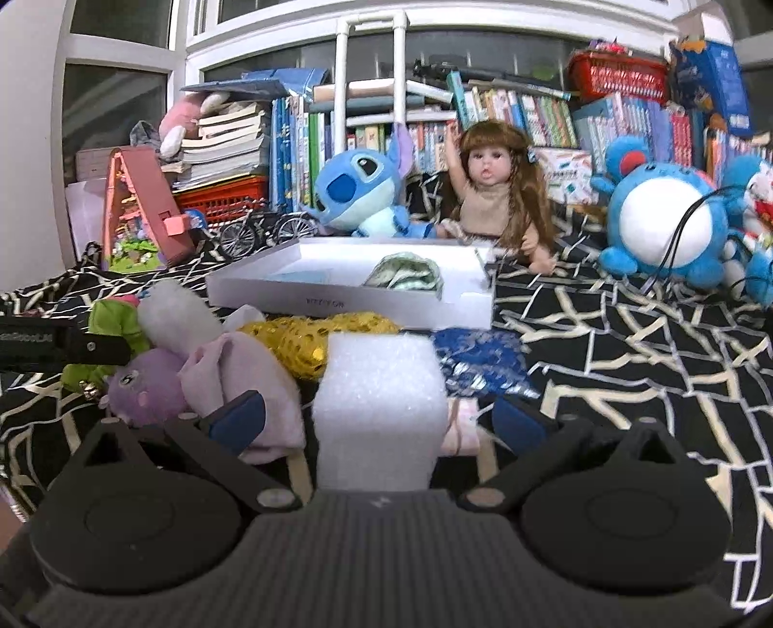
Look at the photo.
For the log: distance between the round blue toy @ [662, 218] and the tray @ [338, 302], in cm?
43.2 centimetres.

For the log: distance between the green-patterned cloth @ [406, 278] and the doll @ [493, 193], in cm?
27.6 centimetres.

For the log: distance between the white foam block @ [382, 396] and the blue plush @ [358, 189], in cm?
43.5 centimetres.

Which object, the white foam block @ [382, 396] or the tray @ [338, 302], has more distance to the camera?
The tray.

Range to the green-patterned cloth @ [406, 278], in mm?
306 millimetres.

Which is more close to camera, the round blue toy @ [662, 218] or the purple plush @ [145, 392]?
The purple plush.

